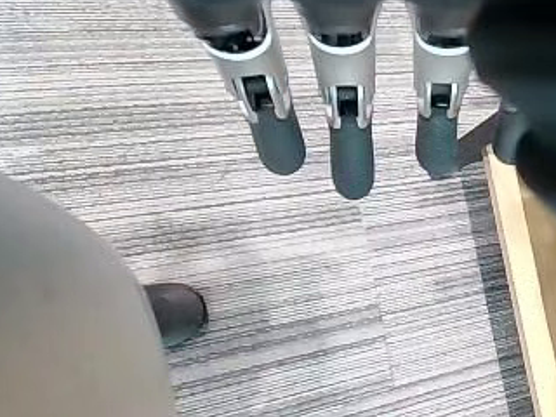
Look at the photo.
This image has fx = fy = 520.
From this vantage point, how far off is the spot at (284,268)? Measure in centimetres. 56.9 centimetres
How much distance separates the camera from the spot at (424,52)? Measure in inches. 5.6 inches
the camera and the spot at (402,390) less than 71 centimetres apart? Yep
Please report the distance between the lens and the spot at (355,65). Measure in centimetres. 14.7 centimetres
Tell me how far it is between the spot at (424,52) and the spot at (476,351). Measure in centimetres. 52.6 centimetres
